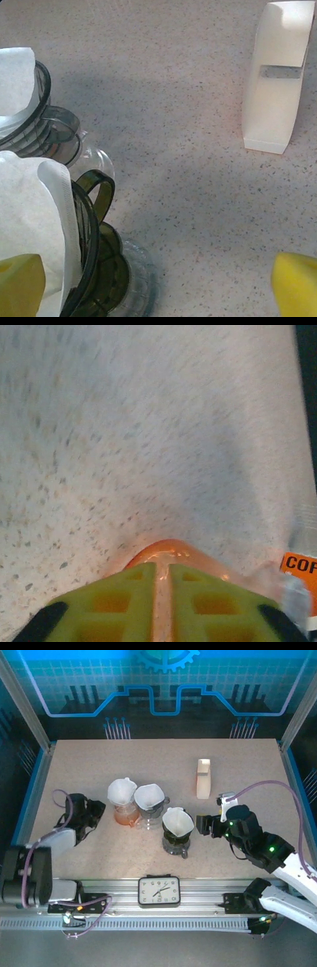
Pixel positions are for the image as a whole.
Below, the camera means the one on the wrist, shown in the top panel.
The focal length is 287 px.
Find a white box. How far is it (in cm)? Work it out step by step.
Position in the image: (276, 80)
Opposite edges: (262, 151), (288, 1)
Size in the image = √((288 − 262)² + (151 − 1)²) = 152 px
Real size ≈ 16.9 cm
Depth = focal length × real size / size in the image = 287 × 16.9 / 152 = 31.9 cm
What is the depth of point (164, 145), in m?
0.390
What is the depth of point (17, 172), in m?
0.179
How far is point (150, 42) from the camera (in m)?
0.512
